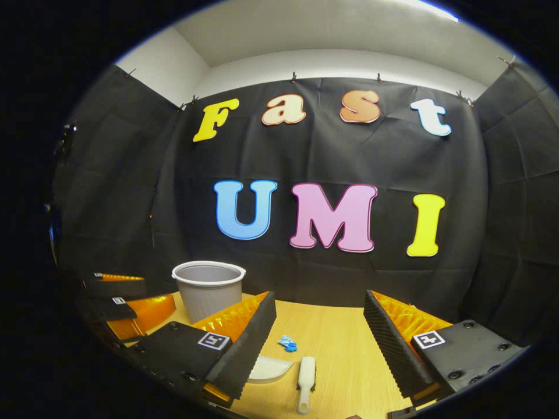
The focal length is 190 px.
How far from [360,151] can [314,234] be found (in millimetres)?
449

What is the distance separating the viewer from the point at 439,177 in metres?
0.589

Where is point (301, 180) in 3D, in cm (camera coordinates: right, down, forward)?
(9.0, -13.5, 75.8)

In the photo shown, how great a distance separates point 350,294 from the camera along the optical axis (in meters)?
0.671

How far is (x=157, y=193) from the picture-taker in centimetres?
98.9

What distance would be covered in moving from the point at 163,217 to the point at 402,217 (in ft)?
4.070

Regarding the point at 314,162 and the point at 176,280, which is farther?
the point at 314,162

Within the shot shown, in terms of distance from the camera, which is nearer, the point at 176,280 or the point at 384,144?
the point at 176,280

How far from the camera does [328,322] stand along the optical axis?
1.847ft

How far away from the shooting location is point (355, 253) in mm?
672

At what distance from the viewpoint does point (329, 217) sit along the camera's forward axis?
0.705 m

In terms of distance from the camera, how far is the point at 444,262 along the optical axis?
0.551m

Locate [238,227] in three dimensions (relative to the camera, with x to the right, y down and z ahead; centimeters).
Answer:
(-18.9, 9.2, 83.1)

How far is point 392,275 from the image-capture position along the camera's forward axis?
2.045 feet

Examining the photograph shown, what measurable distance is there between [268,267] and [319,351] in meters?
0.459

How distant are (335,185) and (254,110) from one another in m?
0.644
